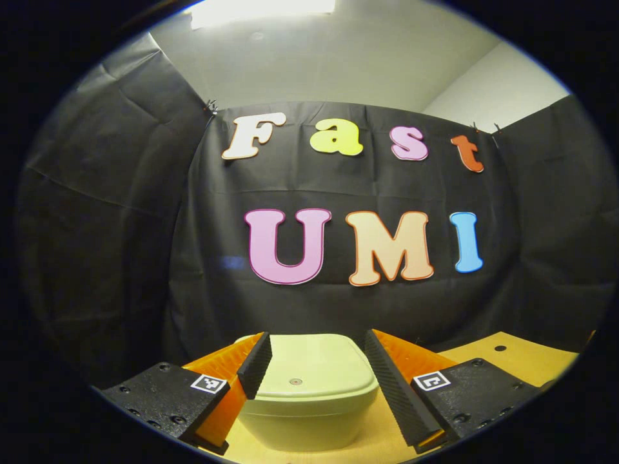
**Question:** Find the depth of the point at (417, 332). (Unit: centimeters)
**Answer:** 62.6 centimeters or so.

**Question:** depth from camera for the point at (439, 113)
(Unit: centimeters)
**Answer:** Close to 123.4 centimeters.

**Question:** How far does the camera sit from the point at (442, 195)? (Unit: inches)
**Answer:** 27.6 inches from the camera.

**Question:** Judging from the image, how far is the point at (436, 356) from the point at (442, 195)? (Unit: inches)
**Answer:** Around 32.5 inches.

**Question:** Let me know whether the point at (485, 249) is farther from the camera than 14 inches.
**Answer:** Yes.

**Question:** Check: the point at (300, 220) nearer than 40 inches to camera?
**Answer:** Yes.

